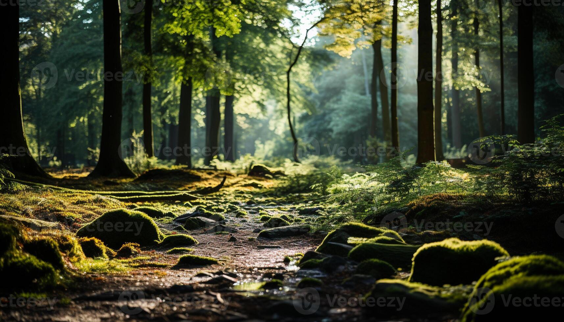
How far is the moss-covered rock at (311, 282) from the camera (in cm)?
446.9
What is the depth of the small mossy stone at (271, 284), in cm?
449.2
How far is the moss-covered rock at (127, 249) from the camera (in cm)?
635.5
